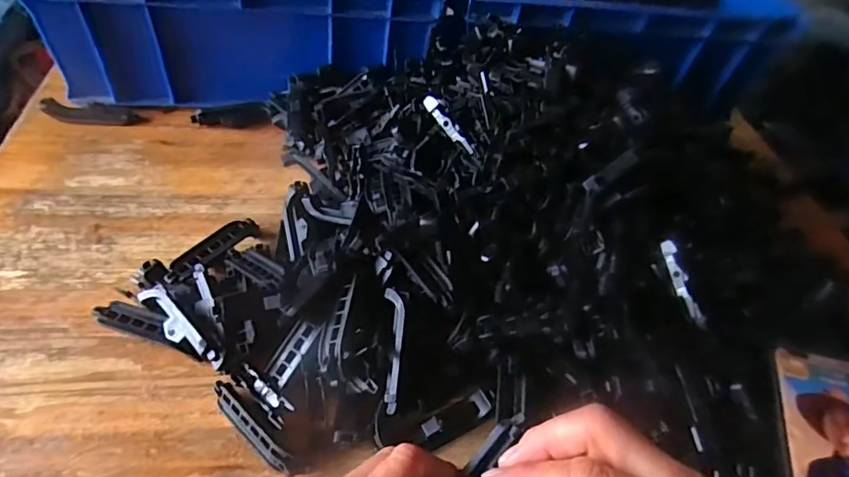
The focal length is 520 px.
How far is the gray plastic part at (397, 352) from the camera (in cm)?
31.7
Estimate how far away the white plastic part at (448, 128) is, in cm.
36.6
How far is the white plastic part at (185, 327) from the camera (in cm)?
32.2
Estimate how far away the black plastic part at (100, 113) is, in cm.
46.3
